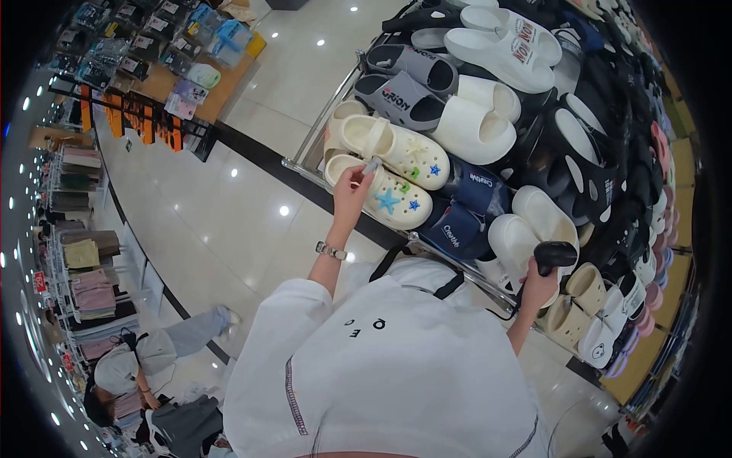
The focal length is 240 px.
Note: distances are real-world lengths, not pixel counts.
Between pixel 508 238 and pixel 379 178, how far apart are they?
11.24 inches

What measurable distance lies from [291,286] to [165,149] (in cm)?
223.7

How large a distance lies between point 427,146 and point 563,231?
1.224 ft

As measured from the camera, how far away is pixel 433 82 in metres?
0.438

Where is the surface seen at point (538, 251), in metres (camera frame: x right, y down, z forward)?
(0.338, 0.039, 0.326)

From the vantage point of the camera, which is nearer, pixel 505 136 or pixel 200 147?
pixel 505 136

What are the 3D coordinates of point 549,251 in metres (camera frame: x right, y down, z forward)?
(0.357, 0.038, 0.312)

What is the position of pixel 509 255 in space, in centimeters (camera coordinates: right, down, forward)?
(31.7, 5.1, 39.3)

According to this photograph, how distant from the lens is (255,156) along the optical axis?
5.018 feet

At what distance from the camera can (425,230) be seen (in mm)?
511

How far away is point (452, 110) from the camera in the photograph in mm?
396

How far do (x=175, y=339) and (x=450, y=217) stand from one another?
5.254ft

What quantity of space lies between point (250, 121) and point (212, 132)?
37.9cm

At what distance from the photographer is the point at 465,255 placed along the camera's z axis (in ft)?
1.614

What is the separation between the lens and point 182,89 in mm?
998

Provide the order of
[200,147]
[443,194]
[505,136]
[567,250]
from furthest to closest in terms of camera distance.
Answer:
[200,147] → [443,194] → [505,136] → [567,250]

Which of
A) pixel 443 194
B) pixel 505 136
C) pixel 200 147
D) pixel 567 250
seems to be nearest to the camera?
pixel 567 250

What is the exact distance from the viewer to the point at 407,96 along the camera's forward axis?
43.6 cm

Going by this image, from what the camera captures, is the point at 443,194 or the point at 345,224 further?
the point at 443,194

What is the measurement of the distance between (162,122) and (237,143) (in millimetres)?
708

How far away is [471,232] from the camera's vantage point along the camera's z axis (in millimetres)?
455

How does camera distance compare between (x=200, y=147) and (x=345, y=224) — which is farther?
(x=200, y=147)

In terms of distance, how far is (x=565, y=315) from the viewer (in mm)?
360
